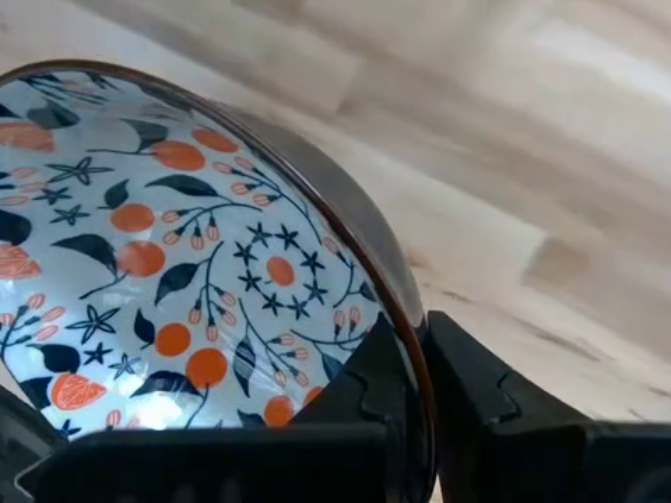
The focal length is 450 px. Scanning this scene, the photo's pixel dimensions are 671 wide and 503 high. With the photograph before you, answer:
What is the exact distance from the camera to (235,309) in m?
0.153

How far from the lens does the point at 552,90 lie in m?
0.238

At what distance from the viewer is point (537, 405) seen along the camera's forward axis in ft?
0.196

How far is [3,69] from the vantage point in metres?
0.371

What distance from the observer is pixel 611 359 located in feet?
0.803

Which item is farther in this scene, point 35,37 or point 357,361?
point 35,37

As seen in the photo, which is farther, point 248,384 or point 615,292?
point 615,292

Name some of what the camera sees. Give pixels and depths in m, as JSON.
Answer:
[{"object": "floral mini bowl", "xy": [157, 252], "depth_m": 0.156}]

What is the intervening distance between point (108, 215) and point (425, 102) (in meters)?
0.184

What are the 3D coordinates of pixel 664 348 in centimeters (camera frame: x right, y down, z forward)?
(18.2, 5.4, 23.4)

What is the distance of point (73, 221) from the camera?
0.152m

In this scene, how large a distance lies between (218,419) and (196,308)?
3.7 centimetres

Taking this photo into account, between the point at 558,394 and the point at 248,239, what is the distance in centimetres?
21.4

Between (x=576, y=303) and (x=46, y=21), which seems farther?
(x=46, y=21)

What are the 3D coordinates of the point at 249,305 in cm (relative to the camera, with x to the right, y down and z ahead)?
(-2.7, 1.7, 15.0)

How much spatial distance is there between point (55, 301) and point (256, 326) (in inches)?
2.67

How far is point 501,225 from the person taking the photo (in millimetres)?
257

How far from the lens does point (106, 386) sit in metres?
0.157
